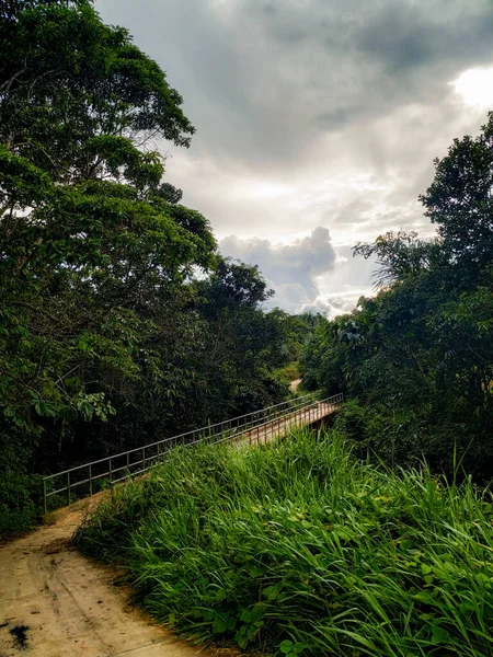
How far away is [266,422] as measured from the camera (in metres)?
14.1

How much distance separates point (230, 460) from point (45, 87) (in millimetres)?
6555

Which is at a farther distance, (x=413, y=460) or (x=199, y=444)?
(x=413, y=460)

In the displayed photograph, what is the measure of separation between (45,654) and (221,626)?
1.24 m

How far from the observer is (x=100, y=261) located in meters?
4.90

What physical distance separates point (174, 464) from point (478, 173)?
308 inches

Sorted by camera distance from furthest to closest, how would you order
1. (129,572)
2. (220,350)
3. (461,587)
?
(220,350), (129,572), (461,587)

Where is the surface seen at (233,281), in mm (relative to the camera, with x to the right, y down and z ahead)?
(-497, -1838, 16219)

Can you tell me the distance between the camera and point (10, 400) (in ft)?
20.4

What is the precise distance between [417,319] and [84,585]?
747cm

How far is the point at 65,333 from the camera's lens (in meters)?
6.70

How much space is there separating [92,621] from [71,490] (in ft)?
23.9

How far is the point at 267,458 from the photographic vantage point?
520cm

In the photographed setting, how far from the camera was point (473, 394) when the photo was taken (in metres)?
8.80

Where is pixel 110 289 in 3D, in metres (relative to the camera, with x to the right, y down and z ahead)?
(-2.64, -0.75, 7.96)

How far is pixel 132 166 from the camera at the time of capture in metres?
7.25

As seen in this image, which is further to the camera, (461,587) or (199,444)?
(199,444)

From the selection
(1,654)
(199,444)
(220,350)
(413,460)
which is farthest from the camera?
(220,350)

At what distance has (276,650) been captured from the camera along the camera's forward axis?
2.64 meters

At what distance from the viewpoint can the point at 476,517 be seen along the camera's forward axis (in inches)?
116

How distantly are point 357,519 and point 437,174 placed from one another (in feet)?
25.6

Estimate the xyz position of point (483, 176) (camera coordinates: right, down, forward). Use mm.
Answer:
(4663, -2983, 8078)

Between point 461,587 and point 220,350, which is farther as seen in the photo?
point 220,350
